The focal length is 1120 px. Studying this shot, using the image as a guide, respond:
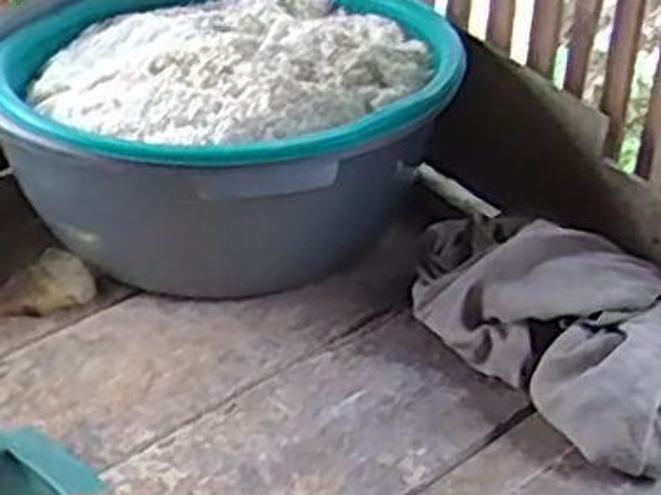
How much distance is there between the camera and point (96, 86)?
3.101 feet

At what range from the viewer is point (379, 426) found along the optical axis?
847 millimetres

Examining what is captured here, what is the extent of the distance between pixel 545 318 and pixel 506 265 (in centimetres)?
5.1

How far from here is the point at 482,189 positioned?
1081 millimetres

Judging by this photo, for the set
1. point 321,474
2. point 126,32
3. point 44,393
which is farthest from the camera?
point 126,32

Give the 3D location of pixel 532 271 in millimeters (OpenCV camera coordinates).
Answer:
(156, 18, 860)

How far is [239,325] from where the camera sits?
3.155ft

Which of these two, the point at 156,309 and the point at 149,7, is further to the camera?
the point at 149,7

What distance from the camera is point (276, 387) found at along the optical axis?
0.894 metres

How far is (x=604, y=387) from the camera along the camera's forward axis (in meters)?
0.774

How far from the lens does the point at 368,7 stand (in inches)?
42.62

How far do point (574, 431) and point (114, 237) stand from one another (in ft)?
1.329

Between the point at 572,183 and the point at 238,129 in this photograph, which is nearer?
the point at 238,129

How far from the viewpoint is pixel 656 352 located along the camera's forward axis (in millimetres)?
780

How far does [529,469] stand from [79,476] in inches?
14.07

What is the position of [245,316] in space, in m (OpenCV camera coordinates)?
(-0.073, 0.059, 0.971)

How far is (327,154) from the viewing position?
840mm

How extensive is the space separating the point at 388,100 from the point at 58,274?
0.325 metres

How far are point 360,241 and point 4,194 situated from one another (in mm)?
349

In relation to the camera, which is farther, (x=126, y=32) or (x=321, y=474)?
(x=126, y=32)

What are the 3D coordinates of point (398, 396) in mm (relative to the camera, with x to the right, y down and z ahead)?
(53, 116, 873)

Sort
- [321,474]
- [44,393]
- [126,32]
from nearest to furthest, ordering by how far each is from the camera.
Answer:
1. [321,474]
2. [44,393]
3. [126,32]

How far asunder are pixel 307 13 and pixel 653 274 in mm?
425
